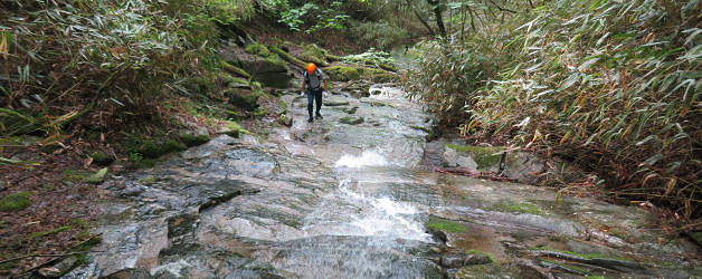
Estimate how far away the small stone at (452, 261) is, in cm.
241.6
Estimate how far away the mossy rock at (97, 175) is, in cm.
314.8
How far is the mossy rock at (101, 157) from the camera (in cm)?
348.2
